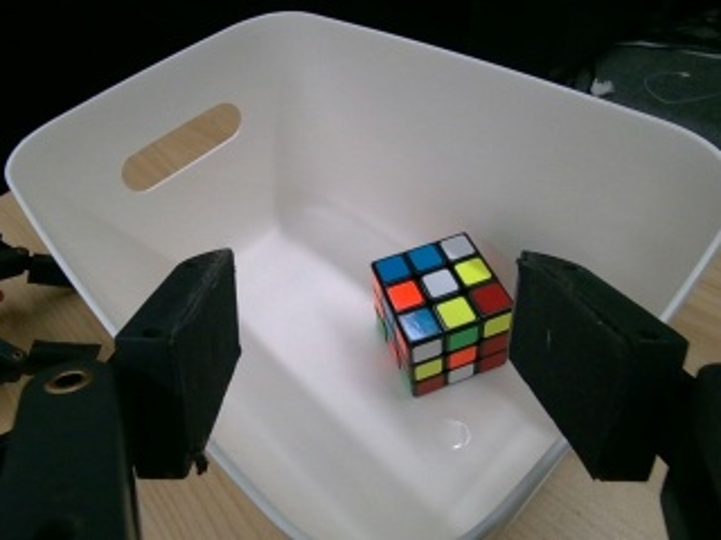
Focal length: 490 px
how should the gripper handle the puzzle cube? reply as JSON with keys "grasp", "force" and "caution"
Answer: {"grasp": "close on two opposite side faces", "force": "light to moderate", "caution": "layers may turn if squeezed off-center"}
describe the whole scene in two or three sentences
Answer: A scrambled puzzle cube sits inside a white bin that has an oval handle cutout in one side. Two black gripper fingers reach in from the left and right edges of the view. The bin stands on a light wood-look surface, with a dark background behind it.
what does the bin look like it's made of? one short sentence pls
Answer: It looks like smooth molded plastic.
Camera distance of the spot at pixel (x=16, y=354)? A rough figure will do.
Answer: About 270 mm.
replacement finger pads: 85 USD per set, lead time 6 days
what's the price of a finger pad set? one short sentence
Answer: A set costs 85 USD.
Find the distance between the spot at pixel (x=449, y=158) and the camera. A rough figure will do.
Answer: Roughly 266 mm from the viewpoint.
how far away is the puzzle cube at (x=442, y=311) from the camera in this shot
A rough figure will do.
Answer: 239 mm or so.
